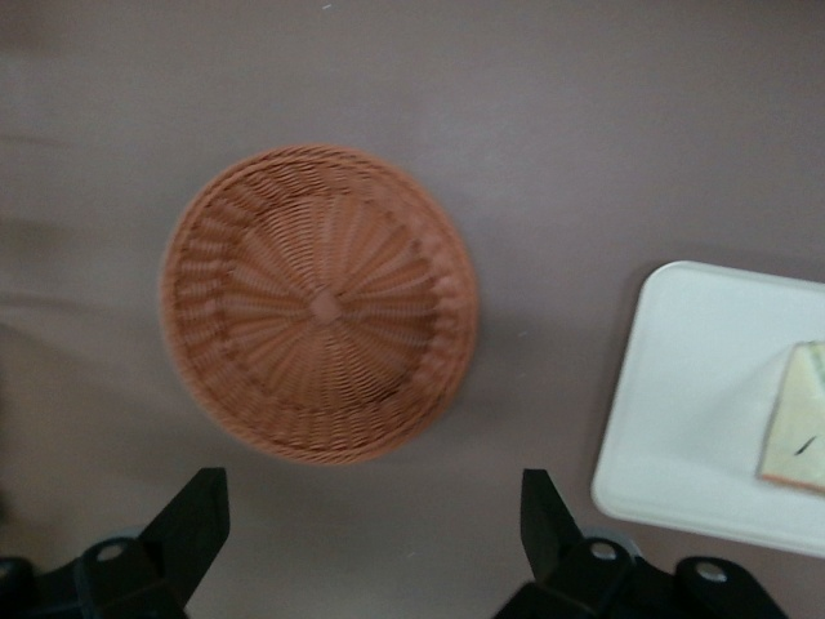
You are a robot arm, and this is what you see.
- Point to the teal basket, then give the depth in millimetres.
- Teal basket not found.
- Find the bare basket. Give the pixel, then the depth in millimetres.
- 317,304, 496 mm
